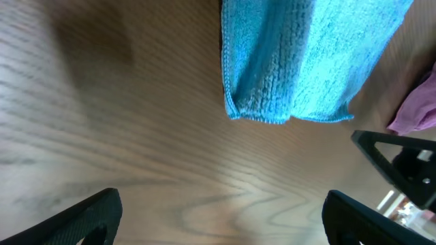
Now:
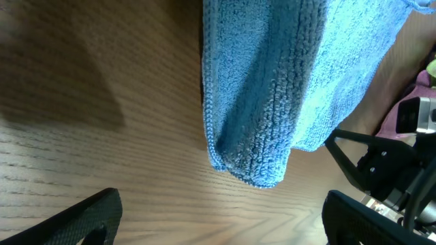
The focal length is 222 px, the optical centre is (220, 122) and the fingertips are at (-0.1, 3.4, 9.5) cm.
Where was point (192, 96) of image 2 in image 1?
[212, 50]
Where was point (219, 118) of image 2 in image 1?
[235, 73]
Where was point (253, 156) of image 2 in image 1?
[263, 95]
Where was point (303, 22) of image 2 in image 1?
out of view
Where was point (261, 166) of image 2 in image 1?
[270, 103]
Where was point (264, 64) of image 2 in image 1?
[272, 23]
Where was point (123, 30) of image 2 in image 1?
out of view
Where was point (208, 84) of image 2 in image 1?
[225, 37]
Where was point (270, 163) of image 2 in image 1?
[278, 100]
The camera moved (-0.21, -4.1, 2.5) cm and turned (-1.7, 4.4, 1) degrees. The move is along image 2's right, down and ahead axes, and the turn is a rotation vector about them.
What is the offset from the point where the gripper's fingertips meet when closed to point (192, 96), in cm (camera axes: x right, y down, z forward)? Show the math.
In image 1: (212, 50)
Lens distortion: small
With the camera's turn undone = (212, 50) rotated by (1.7, -4.4, -1) degrees = (193, 42)
Shift in y = 42 - 96 = -54 px
Pixels from centre = 42 - 122 = -80 px
Depth = (focal length * move down - pixels from centre * move ahead) / shift = (222 * (-4.1) - (-80) * 2.5) / (-54) = (-910.2 - (-200)) / (-54) = -710.2 / (-54) = 13.2 cm
Right of the camera = (x - centre x) * depth / focal length = (192 - 220) * 13.2 / 222 = -1.7 cm
Down from the camera = (y - centre y) * depth / focal length = (96 - 122) * 13.2 / 222 = -1.5 cm
Offset = (right, down, depth) - fingertips = (-1.7, -1.5, 13.2) - (-0.1, 3.4, 9.5) = (-1.6, -4.9, 3.7) cm
Between the fingers? no
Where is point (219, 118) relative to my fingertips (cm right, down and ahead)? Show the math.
In image 1: (235, 73)
Lens distortion: small
With the camera's turn undone = (235, 73) rotated by (1.7, -4.4, -1) degrees = (217, 66)
Shift in y = 66 - 118 = -52 px
Pixels from centre = 66 - 122 = -56 px
Depth = (focal length * move down - pixels from centre * move ahead) / shift = (222 * (-4.1) - (-56) * 2.5) / (-52) = (-910.2 - (-140)) / (-52) = -770.2 / (-52) = 14.8 cm
Right of the camera = (x - centre x) * depth / focal length = (219 - 220) * 14.8 / 222 = -0.1 cm
Down from the camera = (y - centre y) * depth / focal length = (118 - 122) * 14.8 / 222 = -0.3 cm
Offset = (right, down, depth) - fingertips = (-0.1, -0.3, 14.8) - (-0.1, 3.4, 9.5) = (0.0, -3.7, 5.3) cm
Between the fingers? no
